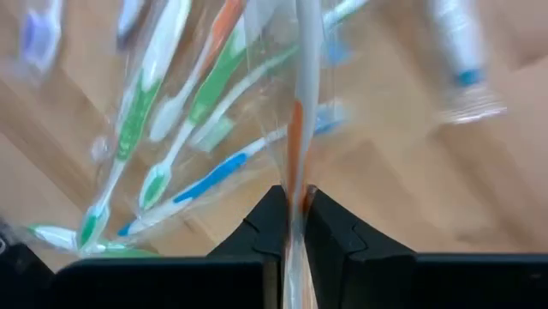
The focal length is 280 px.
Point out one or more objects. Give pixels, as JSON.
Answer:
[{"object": "orange band", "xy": [294, 129]}]

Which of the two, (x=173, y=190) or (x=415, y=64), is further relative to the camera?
(x=173, y=190)

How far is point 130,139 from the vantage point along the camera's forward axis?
17.9 cm

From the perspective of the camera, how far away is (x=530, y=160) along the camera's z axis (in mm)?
163

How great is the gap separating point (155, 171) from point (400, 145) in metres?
0.155

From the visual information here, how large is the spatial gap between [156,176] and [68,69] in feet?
0.317

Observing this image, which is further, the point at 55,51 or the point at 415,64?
the point at 55,51

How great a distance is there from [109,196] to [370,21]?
19.9cm

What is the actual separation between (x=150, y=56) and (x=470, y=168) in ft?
0.663

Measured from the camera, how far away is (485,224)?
6.92 inches

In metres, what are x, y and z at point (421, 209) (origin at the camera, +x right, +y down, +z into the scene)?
(0.096, 0.037, 0.179)

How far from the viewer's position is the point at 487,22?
5.86 inches

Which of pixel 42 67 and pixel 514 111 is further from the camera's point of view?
pixel 42 67

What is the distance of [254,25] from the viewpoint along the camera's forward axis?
0.156 meters

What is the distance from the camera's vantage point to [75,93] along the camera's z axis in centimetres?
19.2

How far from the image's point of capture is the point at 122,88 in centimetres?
18.6

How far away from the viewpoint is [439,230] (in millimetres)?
181

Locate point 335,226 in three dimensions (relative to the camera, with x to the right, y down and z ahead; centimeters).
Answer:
(1.6, 1.9, 7.3)
